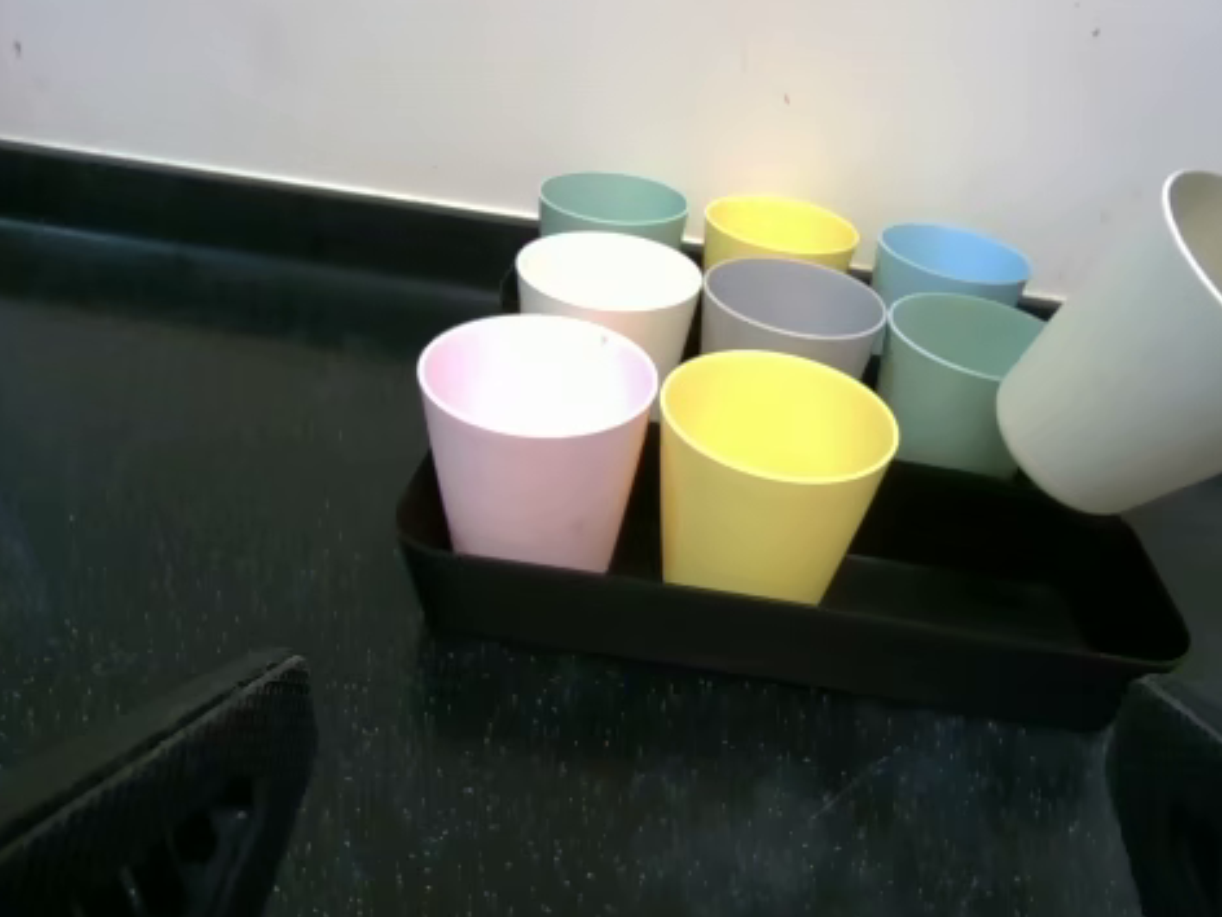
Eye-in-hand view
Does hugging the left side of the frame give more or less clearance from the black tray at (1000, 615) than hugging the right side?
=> More
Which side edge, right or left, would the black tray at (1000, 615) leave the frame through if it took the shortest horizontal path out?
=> Right
